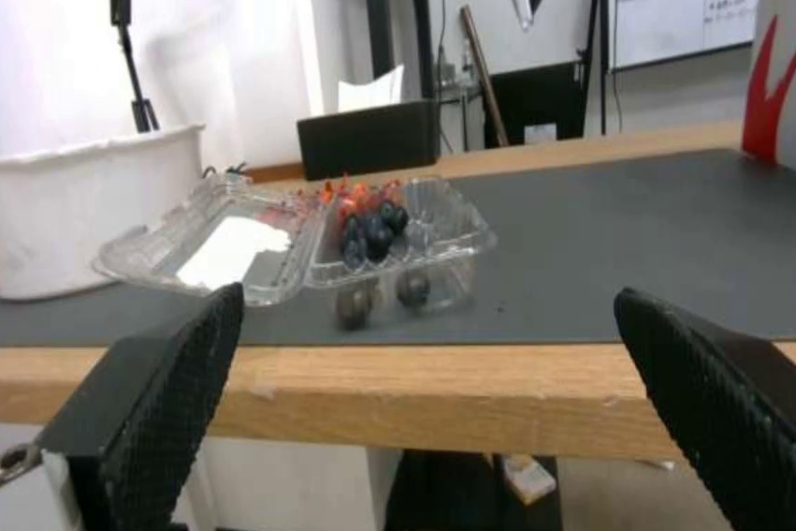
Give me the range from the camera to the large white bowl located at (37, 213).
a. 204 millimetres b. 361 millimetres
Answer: b. 361 millimetres
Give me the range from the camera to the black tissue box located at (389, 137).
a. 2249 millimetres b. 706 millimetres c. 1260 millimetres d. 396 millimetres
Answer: b. 706 millimetres
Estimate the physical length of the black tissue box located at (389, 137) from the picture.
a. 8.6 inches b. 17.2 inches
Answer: a. 8.6 inches
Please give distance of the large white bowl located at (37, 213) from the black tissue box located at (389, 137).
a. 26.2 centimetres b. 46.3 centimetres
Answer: b. 46.3 centimetres
